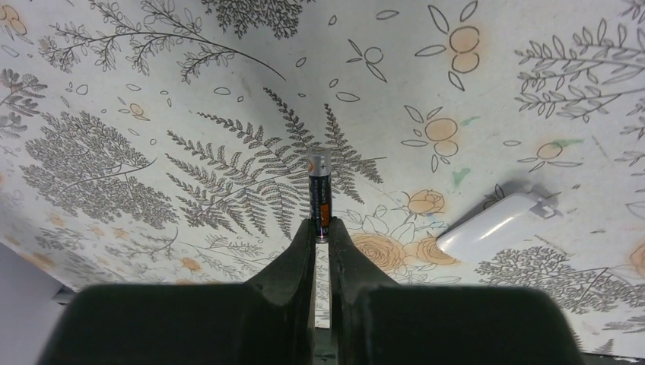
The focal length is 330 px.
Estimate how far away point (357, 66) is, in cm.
12.8
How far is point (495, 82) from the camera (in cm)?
11.8
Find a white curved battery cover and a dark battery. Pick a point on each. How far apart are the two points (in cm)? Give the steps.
White curved battery cover: at (509, 222), depth: about 15.3 cm
Dark battery: at (319, 153), depth: about 13.5 cm
Gap in the image plane: about 9.3 cm
Depth gap = 15.3 - 13.5 = 1.8 cm
Total distance = sqrt(gap in the image plane^2 + depth gap^2) = sqrt(9.3^2 + 1.8^2) = 9.5 cm
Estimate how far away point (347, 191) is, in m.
0.177
